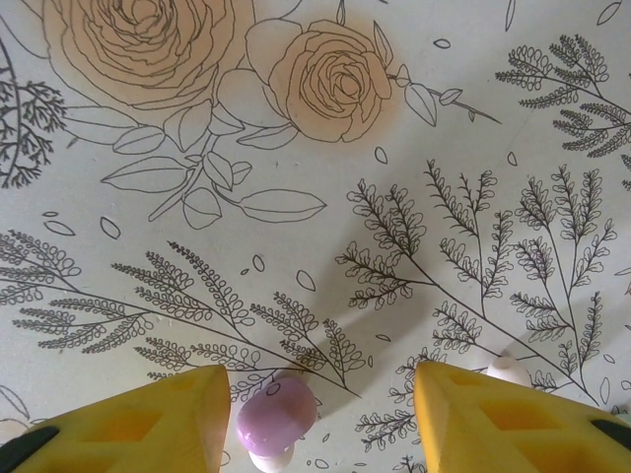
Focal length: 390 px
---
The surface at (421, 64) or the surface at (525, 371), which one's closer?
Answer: The surface at (421, 64)
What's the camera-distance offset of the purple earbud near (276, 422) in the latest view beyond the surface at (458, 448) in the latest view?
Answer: 3.1 cm
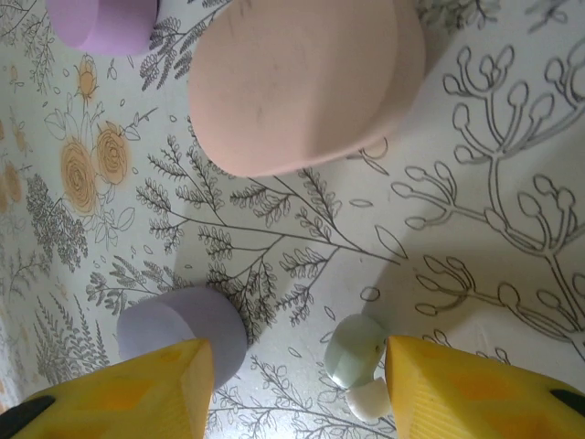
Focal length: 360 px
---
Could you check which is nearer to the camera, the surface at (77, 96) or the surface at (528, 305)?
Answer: The surface at (528, 305)
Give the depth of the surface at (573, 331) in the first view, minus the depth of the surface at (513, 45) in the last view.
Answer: 5.3 cm
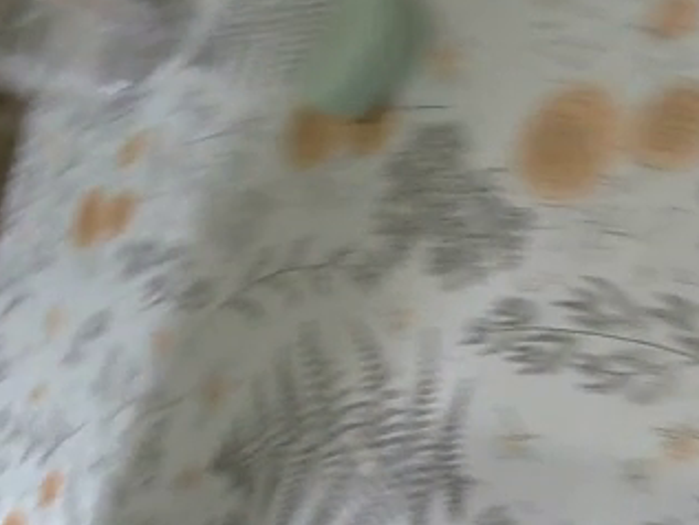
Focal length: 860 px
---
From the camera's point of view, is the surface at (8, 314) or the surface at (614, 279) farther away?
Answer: The surface at (8, 314)
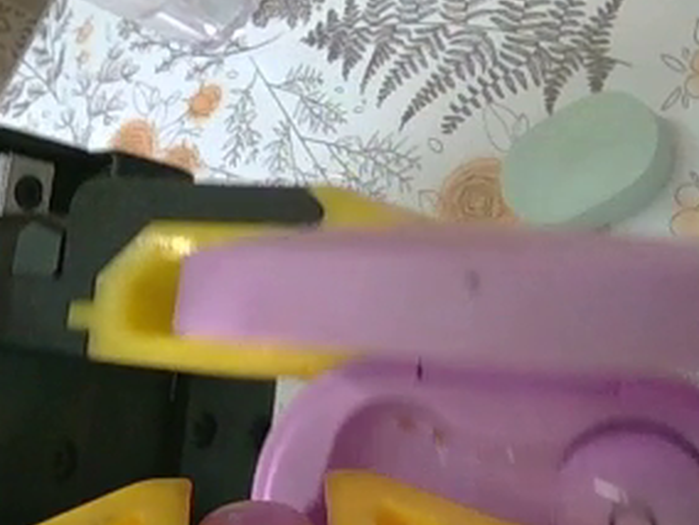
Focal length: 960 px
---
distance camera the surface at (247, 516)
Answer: 9.4 cm
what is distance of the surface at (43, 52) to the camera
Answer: 59.3 cm
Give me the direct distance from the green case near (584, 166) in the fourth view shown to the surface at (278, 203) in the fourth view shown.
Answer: 23.7 cm
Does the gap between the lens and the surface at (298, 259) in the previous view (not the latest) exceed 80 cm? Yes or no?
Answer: No
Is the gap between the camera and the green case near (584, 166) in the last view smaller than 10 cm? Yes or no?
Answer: No
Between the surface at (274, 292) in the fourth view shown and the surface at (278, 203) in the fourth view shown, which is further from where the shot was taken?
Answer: The surface at (278, 203) in the fourth view shown
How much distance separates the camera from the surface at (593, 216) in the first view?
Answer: 11.4 cm
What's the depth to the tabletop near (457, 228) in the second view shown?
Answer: 8.5 cm
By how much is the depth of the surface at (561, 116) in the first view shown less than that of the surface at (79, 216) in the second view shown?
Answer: 10.1 cm
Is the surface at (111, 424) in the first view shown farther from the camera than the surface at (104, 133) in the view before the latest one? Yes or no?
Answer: No
